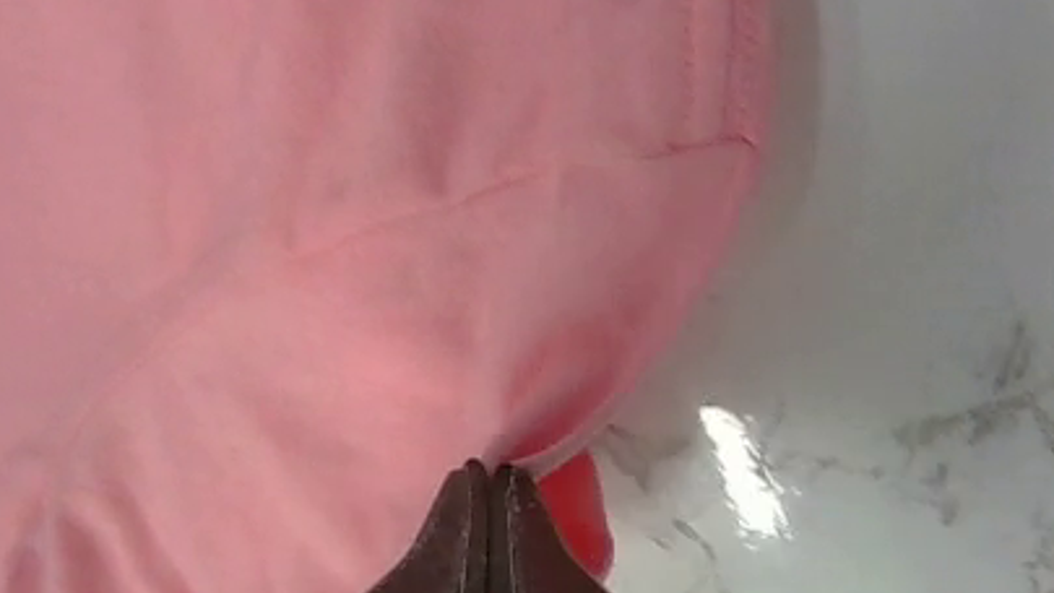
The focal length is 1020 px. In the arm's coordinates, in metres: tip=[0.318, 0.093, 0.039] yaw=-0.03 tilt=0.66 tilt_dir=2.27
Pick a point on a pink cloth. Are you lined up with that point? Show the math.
Pink cloth: at (225, 131)
Spot straight below the gripper: (565, 423)
Offset right in the image ≈ -0.065 m
Offset up in the image ≈ 0.044 m
Image right, in the arm's axes = (cos(yaw), sin(yaw)) = (cos(-0.03), sin(-0.03)) = (1.000, -0.030)
Image up, in the arm's axes = (-sin(yaw), cos(yaw)) = (0.030, 1.000)
Move = offset right × image right + offset up × image up = -0.065 × (1.000, -0.030) + 0.044 × (0.030, 1.000) = (-0.064, 0.046) m
Goal = tip + move = (0.318, 0.093) + (-0.064, 0.046) = (0.254, 0.139) m
Length of the move = √((-0.064)² + 0.046²) = 0.079 m
Lined up (within 0.02 m)? 0.079 ≥ 0.02, so no
